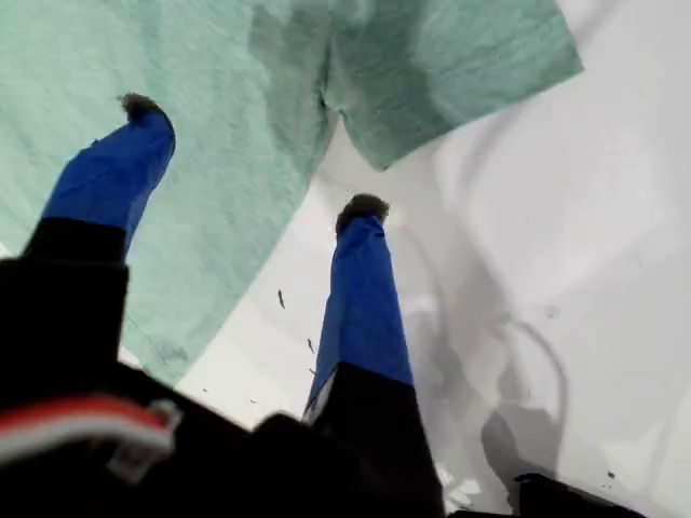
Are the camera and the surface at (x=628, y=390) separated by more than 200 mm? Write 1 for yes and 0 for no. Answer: 1
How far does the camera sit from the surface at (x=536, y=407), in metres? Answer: 0.282
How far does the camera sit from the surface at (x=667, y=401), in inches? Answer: 10.0
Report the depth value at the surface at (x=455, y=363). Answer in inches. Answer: 11.5
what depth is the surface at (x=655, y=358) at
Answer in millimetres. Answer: 247
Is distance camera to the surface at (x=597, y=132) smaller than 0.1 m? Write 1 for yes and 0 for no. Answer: 0
